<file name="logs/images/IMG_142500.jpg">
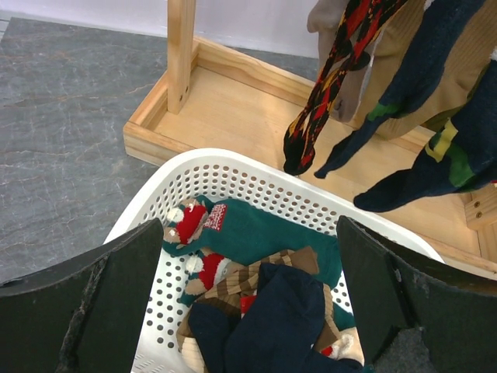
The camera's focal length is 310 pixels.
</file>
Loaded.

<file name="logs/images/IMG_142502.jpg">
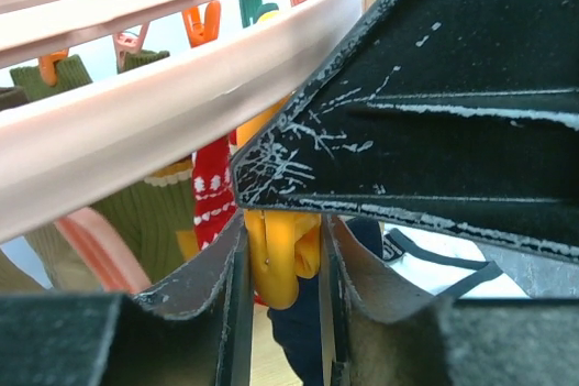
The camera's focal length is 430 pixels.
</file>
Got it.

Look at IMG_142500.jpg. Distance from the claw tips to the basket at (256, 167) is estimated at 20.5 cm.
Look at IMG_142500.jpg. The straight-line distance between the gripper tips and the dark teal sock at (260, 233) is 23.4 cm.
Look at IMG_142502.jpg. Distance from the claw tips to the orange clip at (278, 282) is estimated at 3.3 cm.
